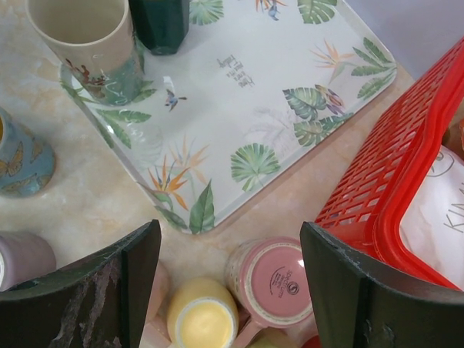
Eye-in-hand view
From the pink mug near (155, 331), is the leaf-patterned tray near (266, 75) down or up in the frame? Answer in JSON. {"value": "up"}
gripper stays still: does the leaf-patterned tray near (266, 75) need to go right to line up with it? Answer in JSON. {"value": false}
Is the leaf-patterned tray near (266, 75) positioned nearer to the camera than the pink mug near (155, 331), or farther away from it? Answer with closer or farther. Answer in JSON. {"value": "farther"}
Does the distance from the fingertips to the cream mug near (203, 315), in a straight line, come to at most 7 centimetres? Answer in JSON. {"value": false}
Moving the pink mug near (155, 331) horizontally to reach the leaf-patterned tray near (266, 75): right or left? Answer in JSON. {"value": "right"}
